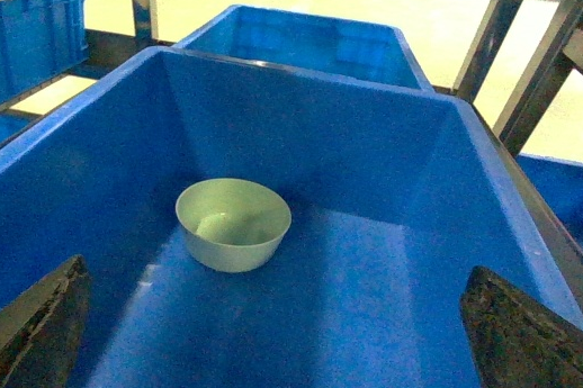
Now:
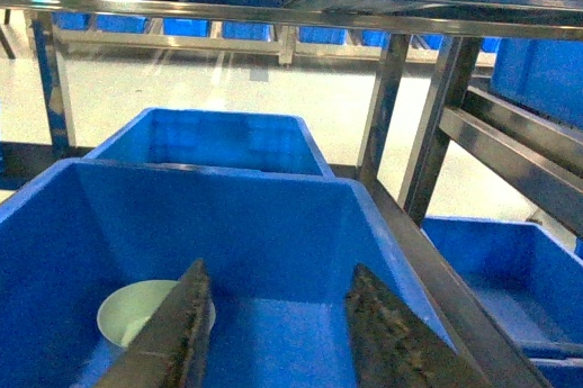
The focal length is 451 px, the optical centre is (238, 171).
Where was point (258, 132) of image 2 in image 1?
[349, 40]
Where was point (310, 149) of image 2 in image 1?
[407, 61]
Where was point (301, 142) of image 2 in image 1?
[396, 54]
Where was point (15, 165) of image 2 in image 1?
[98, 55]
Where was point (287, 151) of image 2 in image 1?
[377, 64]
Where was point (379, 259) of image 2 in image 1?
[483, 183]
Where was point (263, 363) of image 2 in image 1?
[332, 272]
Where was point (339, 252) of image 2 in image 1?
[428, 174]
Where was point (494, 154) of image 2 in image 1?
out of view
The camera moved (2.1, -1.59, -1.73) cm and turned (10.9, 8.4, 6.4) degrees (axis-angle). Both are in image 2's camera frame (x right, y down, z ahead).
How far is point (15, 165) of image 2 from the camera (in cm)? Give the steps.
Same point in image 1: (98, 55)
Lens distortion: small
Without the rotation = (98, 55) rotated by (-10.9, -8.4, -6.4) degrees = (19, 159)
Parallax in y = 159 - 165 = -6 px, too small to triangulate
Depth ≈ 98.7 cm
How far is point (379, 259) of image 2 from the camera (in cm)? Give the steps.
Same point in image 1: (483, 183)
Lens distortion: small
Without the rotation = (483, 183) rotated by (-10.9, -8.4, -6.4) degrees = (411, 244)
Parallax in x = 411 - 379 = 32 px
Pixels from centre = 411 - 238 = 173 px
Depth = (focal length · move right - pixels from centre · move ahead) / parallax = (451 · 2.1 - 173 · (-1.73)) / 32 = (947.1 - (-299.29)) / 32 = 1246.39 / 32 = 38.9 cm
